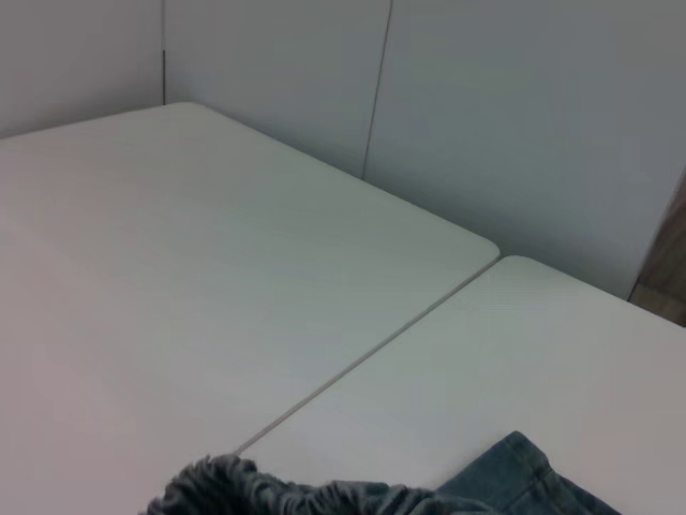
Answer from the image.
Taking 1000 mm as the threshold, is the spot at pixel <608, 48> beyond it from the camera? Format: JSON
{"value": false}

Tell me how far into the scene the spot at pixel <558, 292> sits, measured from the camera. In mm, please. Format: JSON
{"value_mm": 746}

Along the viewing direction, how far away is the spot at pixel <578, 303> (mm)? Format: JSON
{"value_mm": 734}

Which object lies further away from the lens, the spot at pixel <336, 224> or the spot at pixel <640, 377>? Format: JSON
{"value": "spot at pixel <336, 224>"}

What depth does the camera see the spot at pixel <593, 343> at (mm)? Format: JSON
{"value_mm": 672}

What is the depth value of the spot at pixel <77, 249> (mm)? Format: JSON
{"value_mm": 695}

